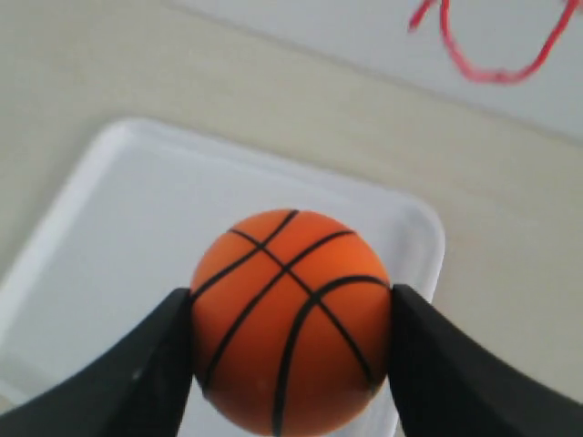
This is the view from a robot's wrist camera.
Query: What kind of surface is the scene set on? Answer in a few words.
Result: A plain beige surface
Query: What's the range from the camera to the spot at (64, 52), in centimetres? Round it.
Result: 39 centimetres
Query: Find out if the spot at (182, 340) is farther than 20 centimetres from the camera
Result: no
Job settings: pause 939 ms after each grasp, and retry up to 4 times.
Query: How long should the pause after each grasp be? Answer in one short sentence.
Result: The pause after each grasp should be 939 ms.
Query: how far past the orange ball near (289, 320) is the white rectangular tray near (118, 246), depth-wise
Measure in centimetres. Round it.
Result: 20 centimetres
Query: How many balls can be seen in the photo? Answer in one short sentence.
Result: There is one ball.
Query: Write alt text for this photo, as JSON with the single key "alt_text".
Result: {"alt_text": "A small orange basketball with black lines held between dark gripper fingers above a white tray"}
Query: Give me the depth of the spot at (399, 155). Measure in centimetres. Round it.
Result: 29 centimetres
